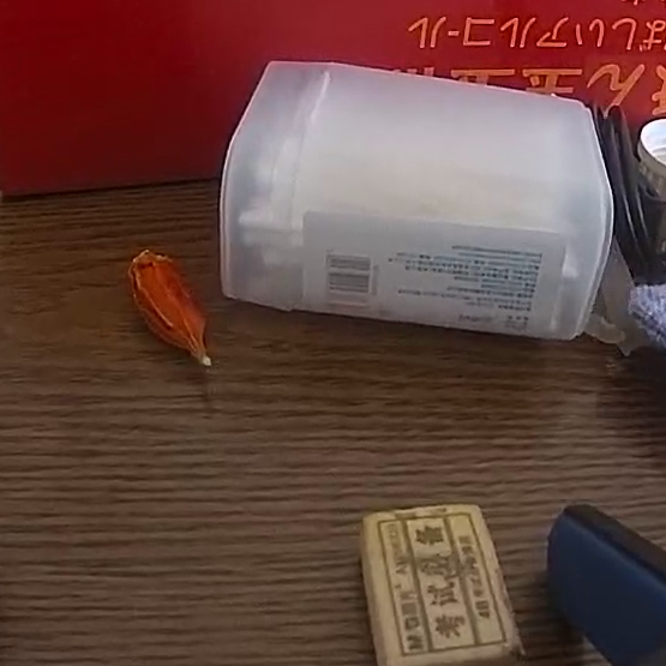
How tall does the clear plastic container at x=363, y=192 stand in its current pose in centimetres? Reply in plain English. The clear plastic container at x=363, y=192 stands 4.4 cm high.
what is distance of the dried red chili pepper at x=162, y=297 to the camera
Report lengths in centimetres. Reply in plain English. The estimated depth of the dried red chili pepper at x=162, y=297 from the camera is 19.8 cm.
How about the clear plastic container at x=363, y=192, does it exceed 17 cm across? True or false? false
